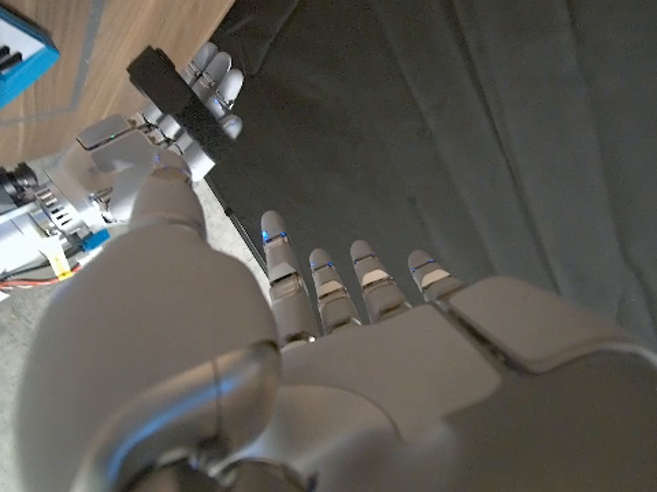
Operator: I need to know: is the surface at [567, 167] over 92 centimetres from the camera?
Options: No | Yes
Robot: No
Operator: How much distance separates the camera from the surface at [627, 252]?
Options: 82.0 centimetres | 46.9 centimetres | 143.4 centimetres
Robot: 46.9 centimetres
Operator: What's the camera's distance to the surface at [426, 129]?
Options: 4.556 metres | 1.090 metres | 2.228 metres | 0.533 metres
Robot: 0.533 metres
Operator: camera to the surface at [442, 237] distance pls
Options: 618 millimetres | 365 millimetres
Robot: 618 millimetres
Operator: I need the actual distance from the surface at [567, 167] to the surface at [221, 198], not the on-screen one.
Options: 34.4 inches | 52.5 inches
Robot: 34.4 inches
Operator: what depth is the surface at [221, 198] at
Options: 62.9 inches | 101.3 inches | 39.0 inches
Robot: 39.0 inches
